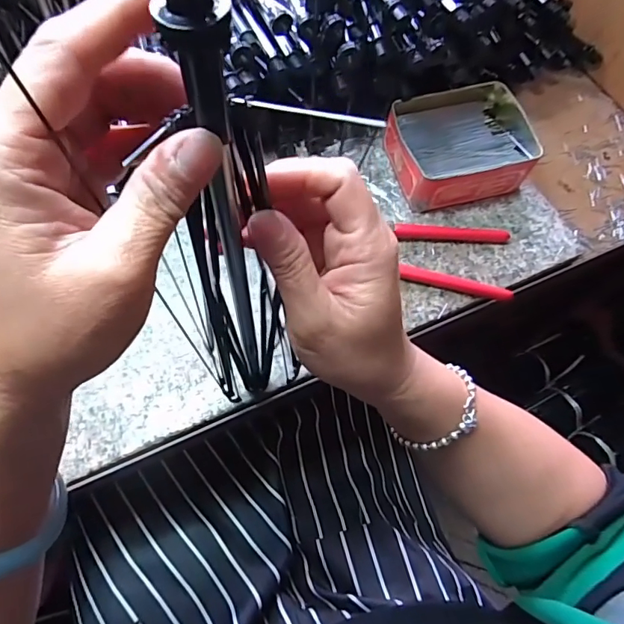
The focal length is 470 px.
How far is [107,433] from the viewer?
0.36m

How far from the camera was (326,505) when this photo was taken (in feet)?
1.56

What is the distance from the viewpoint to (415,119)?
1.523ft

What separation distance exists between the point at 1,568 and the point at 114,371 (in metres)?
0.21

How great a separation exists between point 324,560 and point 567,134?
0.52 meters

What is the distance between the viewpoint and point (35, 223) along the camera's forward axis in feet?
0.42

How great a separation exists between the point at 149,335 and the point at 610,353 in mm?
1028

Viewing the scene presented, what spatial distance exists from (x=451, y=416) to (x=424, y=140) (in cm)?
31.0

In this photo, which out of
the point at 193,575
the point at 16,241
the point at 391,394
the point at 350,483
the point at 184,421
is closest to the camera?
the point at 16,241

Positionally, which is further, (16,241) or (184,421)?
(184,421)

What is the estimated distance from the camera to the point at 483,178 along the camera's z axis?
1.435 ft

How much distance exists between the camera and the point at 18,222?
12.7 cm

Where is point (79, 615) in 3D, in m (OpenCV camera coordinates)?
(-0.221, 0.288, 0.441)

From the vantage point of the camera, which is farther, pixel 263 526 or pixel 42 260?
pixel 263 526

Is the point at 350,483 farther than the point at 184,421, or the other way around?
the point at 350,483

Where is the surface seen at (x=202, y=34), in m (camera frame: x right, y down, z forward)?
(-0.028, -0.071, 0.119)

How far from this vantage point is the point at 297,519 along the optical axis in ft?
1.56

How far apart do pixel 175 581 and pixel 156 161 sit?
0.42 metres

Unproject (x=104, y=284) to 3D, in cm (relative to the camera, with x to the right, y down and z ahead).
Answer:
(-5.9, -0.8, 13.2)

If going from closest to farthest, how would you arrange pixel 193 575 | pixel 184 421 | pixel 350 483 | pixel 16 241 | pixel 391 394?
pixel 16 241, pixel 391 394, pixel 184 421, pixel 193 575, pixel 350 483

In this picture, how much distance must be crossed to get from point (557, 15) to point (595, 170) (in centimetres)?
17.2

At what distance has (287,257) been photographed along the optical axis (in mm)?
201

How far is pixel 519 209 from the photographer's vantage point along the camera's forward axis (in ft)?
1.51
